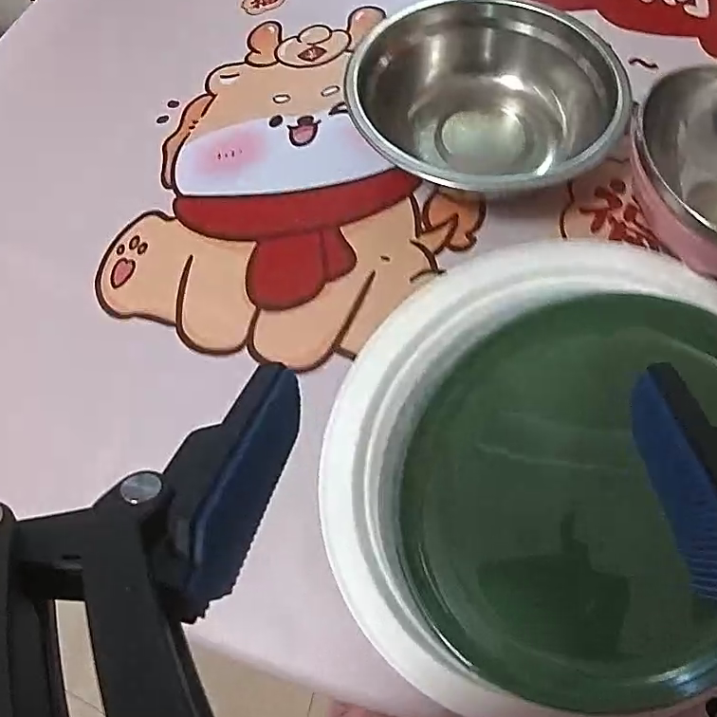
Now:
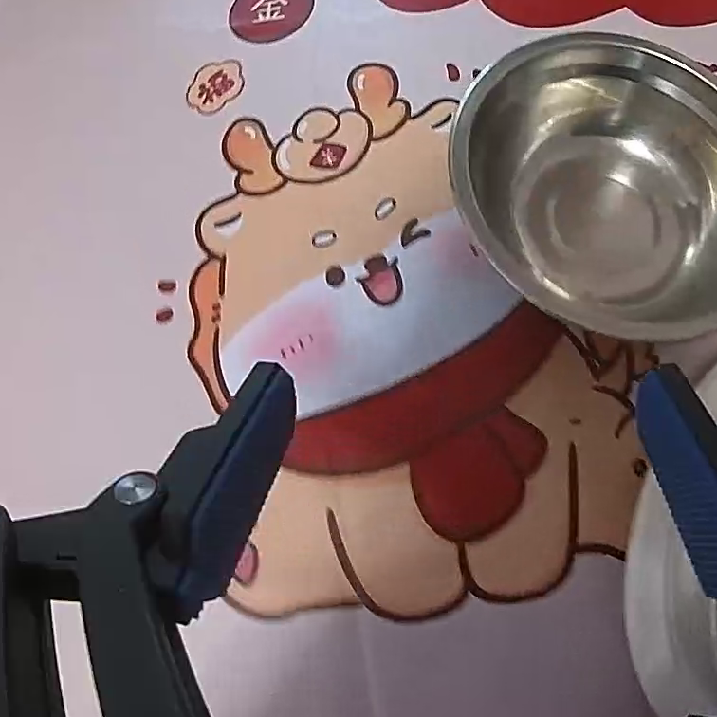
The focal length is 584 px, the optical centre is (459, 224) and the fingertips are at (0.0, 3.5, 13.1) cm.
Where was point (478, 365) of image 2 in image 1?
[336, 198]
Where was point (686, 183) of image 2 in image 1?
[561, 120]
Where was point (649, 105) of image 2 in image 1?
[547, 58]
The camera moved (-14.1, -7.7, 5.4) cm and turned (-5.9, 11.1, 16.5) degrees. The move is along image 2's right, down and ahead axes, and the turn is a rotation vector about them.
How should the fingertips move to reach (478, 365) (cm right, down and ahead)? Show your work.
Match in image 1: (336, 198)
Lens distortion: small
Without the rotation = (336, 198) rotated by (5.9, -11.1, -16.5) degrees = (200, 190)
Shift in x = 200 − 478 = -278 px
Pixels from centre = 200 − 459 = -259 px
Depth = (focal length × move right − pixels from centre × move ahead) / shift = (584 × (-14.1) − (-259) × 5.4) / (-278) = (-8234.4 − (-1398.6)) / (-278) = -6835.8 / (-278) = 24.6 cm
Right of the camera ≈ 0.8 cm
Down from the camera ≈ 6.1 cm
Offset = (right, down, depth) − fingertips = (0.8, 6.1, 24.6) − (0.0, 3.5, 13.1) = (0.8, 2.6, 11.5) cm
Would closing now pinch that exact spot? no
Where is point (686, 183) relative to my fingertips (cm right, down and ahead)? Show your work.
Match in image 1: (561, 120)
Lens distortion: small
Without the rotation = (561, 120) rotated by (5.9, -11.1, -16.5) degrees = (407, 50)
Shift in x = 407 − 686 = -279 px
Pixels from centre = 407 − 459 = -52 px
Depth = (focal length × move right − pixels from centre × move ahead) / shift = (584 × (-14.1) − (-52) × 5.4) / (-279) = (-8234.4 − (-280.8)) / (-279) = -7953.6 / (-279) = 28.5 cm
Right of the camera ≈ 11.7 cm
Down from the camera ≈ -2.1 cm
Offset = (right, down, depth) − fingertips = (11.7, -2.1, 28.5) − (0.0, 3.5, 13.1) = (11.7, -5.6, 15.4) cm
Would closing now pinch that exact spot? no
